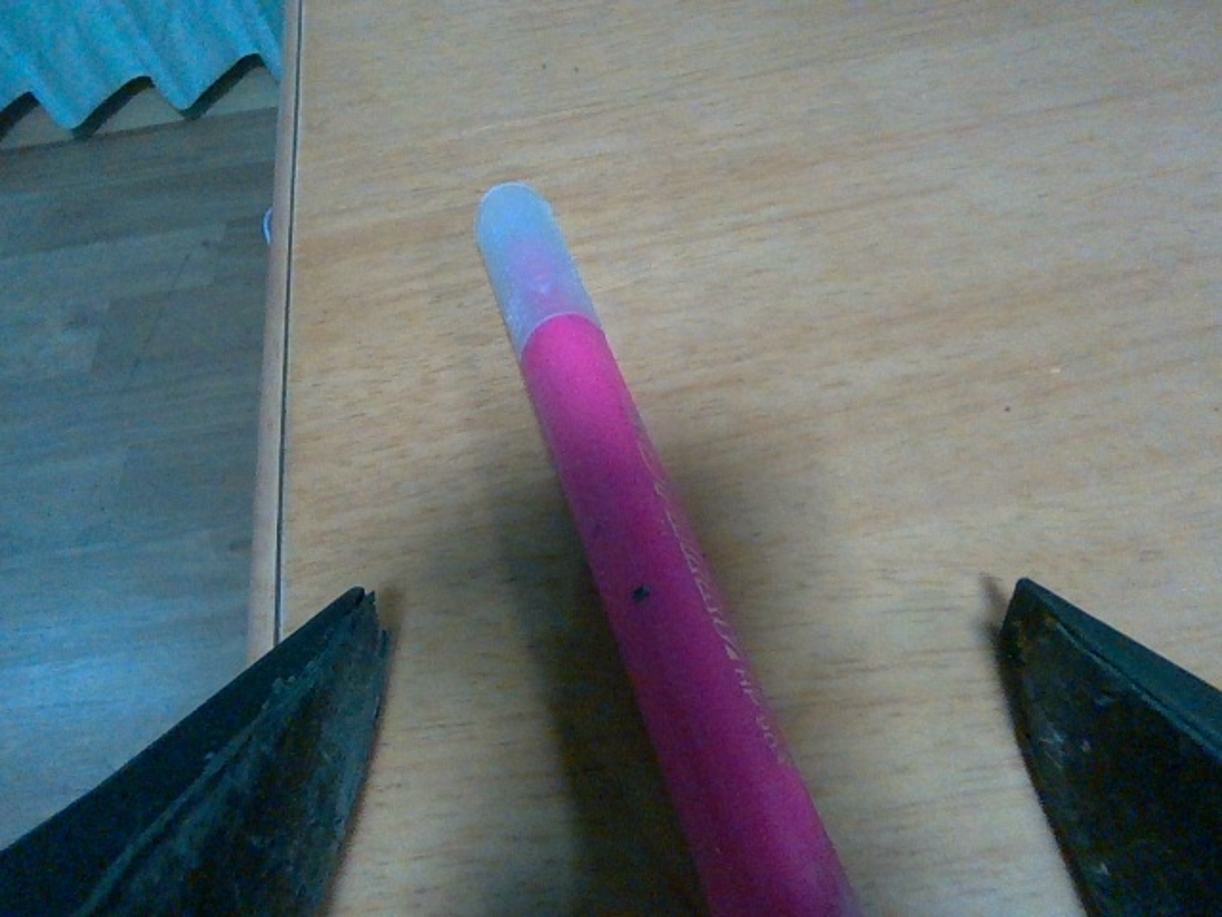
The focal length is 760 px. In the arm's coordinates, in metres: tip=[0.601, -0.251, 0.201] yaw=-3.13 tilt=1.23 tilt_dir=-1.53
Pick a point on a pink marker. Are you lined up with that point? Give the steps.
Pink marker: pixel (766, 858)
Spot straight below the gripper: (676, 628)
Gap right in the image ≈ 0.008 m
Gap up in the image ≈ -0.028 m
Image right, in the arm's axes = (cos(yaw), sin(yaw)) = (cos(-3.13), sin(-3.13)) = (-1.000, -0.012)
Image up, in the arm's axes = (-sin(yaw), cos(yaw)) = (0.012, -1.000)
Move = gap right × image right + gap up × image up = 0.008 × (-1.000, -0.012) + (-0.028) × (0.012, -1.000) = (-0.008, 0.028) m
Target = tip + move = (0.601, -0.251) + (-0.008, 0.028) = (0.593, -0.223) m
Length of the move = √((-0.008)² + 0.028²) = 0.029 m
Lined up (within 0.02 m)? 0.029 ≥ 0.02, so no
